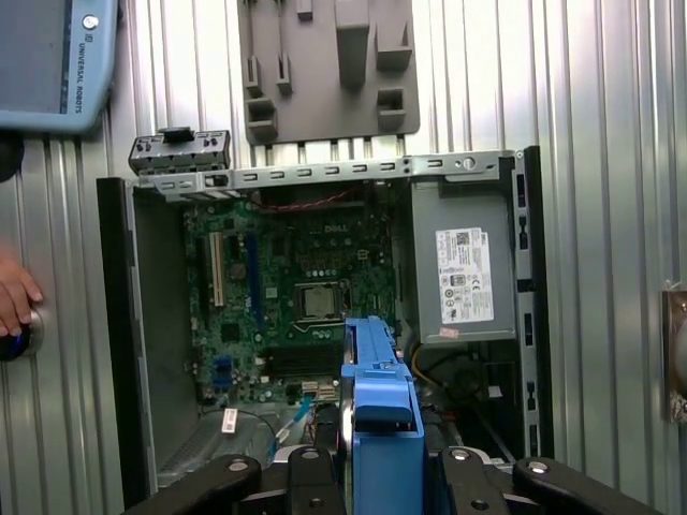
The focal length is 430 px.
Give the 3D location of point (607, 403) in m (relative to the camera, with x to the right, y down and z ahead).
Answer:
(0.319, 0.171, 0.508)

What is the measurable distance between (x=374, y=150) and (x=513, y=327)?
0.27m

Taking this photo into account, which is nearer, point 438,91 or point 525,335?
point 525,335

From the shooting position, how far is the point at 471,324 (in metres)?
0.35

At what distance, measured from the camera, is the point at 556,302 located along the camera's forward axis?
19.88 inches

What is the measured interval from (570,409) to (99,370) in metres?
0.58

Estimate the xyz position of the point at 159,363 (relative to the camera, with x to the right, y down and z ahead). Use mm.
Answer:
(-173, 94, 397)

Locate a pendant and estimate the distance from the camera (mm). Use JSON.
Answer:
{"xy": [55, 59], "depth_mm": 484}

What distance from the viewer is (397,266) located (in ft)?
1.63

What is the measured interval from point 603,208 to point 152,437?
21.08 inches

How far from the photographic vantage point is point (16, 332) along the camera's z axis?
0.49 m

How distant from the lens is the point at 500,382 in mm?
356

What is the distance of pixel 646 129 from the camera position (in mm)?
494

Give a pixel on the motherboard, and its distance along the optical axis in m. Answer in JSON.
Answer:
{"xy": [306, 289], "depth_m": 0.493}

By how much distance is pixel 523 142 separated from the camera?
1.639 ft

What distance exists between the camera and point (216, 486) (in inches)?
3.83

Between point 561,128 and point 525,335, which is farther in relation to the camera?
point 561,128

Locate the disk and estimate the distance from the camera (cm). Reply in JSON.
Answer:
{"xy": [378, 398], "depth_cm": 13.4}

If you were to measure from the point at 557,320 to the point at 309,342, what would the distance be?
0.30m
